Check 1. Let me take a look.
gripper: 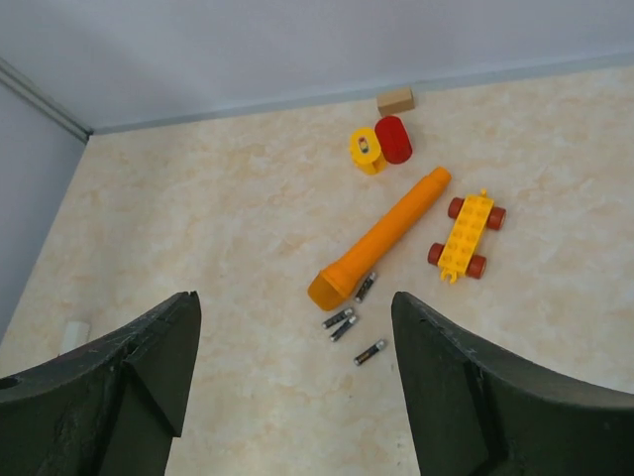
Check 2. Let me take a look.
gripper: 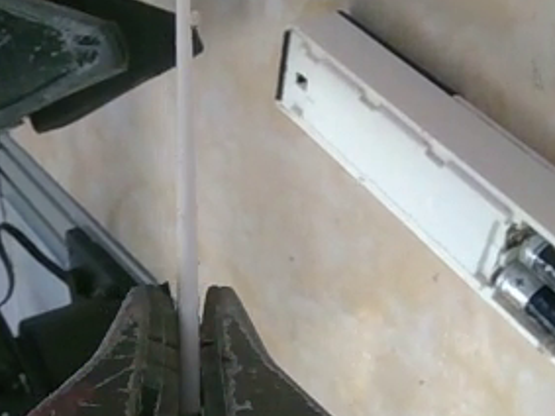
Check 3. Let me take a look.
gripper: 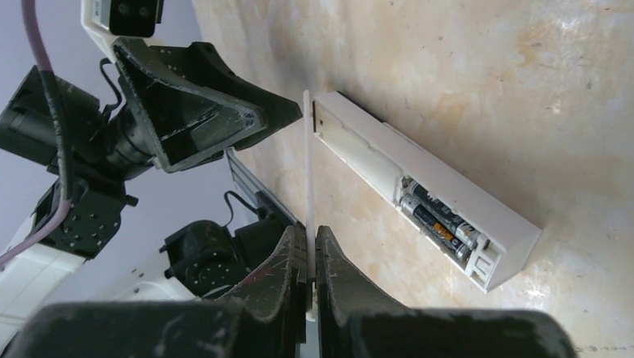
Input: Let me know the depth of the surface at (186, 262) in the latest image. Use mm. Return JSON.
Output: {"answer_mm": 413}
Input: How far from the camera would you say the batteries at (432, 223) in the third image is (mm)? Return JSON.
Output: {"answer_mm": 160}
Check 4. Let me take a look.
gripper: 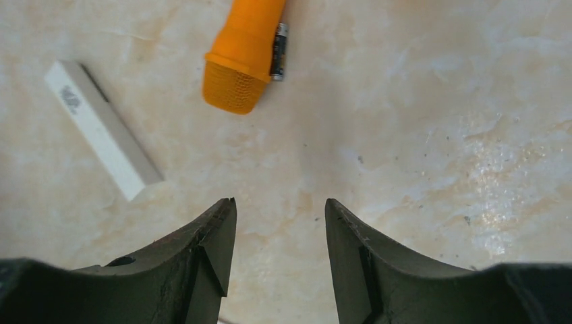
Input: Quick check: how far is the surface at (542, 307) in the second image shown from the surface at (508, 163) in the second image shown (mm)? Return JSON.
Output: {"answer_mm": 34}
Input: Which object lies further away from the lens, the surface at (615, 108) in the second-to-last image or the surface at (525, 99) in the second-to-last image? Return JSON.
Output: {"answer": "surface at (525, 99) in the second-to-last image"}
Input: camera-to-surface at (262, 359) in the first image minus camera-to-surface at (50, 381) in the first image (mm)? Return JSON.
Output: {"answer_mm": 490}
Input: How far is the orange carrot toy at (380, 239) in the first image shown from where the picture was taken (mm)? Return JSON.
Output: {"answer_mm": 532}
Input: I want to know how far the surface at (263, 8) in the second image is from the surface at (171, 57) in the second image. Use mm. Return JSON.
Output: {"answer_mm": 38}
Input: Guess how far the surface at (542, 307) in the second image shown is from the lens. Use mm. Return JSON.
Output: {"answer_mm": 195}
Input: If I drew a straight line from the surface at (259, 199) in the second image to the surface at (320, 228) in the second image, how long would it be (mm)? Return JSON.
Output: {"answer_mm": 42}
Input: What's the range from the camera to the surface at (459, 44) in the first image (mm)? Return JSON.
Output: {"answer_mm": 595}
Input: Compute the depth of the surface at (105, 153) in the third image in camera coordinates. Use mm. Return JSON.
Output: {"answer_mm": 317}
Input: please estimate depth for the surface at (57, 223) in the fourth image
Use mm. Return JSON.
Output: {"answer_mm": 344}
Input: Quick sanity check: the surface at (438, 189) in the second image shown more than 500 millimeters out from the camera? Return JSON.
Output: {"answer": false}
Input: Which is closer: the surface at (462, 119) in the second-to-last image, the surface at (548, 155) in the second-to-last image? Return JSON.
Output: {"answer": "surface at (548, 155) in the second-to-last image"}
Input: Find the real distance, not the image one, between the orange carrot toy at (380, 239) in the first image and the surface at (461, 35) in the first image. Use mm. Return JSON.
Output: {"answer_mm": 302}
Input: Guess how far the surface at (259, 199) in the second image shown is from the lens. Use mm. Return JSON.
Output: {"answer_mm": 343}
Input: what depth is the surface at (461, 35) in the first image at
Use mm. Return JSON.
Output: {"answer_mm": 579}
